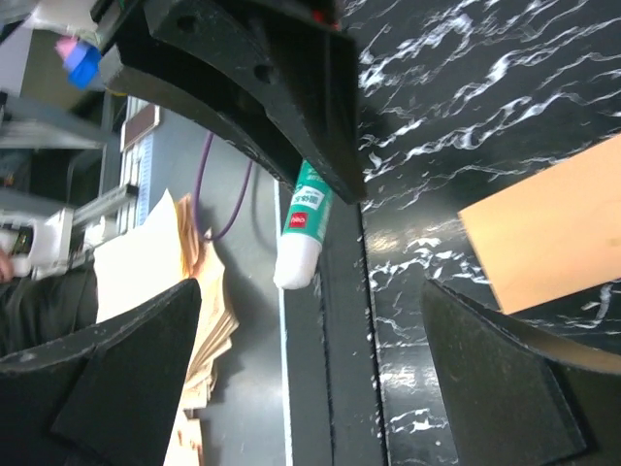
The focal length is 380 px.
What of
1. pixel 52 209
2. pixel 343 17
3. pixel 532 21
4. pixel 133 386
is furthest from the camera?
pixel 52 209

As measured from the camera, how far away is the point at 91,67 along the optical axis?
1.990 metres

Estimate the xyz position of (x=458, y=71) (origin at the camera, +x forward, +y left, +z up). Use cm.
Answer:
(42.1, -16.1, 18.5)

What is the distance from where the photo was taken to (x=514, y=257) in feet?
1.148

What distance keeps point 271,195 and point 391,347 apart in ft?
0.895

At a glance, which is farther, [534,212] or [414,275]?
[414,275]

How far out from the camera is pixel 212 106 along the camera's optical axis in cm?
16.9

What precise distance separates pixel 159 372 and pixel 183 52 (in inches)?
5.07

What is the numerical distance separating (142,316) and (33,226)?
98.1 cm

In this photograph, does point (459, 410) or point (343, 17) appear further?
point (343, 17)

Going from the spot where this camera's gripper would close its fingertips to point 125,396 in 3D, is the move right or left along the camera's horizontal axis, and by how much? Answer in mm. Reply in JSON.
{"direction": "left", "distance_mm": 44}

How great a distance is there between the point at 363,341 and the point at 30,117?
2.256 metres

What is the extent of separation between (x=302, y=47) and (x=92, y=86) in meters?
2.424

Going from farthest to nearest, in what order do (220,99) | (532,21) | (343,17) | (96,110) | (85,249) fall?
1. (96,110)
2. (85,249)
3. (343,17)
4. (532,21)
5. (220,99)

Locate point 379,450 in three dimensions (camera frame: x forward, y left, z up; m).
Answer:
(0.388, -0.067, -0.220)

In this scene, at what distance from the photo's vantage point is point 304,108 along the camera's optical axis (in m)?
0.168

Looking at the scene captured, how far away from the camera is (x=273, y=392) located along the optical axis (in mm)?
481

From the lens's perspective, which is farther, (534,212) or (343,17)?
(343,17)

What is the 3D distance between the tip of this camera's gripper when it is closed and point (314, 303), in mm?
326

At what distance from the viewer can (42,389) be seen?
63 millimetres

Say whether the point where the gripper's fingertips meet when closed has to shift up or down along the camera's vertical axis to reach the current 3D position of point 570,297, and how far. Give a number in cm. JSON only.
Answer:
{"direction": "down", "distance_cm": 3.2}

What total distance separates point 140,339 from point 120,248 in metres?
0.642

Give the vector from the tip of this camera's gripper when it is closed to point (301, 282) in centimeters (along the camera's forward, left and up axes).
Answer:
(1.5, 0.4, 0.0)

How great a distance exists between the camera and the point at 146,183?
0.775m

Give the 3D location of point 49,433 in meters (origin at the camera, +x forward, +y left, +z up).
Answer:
(0.065, 0.046, -0.034)

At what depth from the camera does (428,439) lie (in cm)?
36.4

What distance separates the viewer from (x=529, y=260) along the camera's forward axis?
1.124 ft
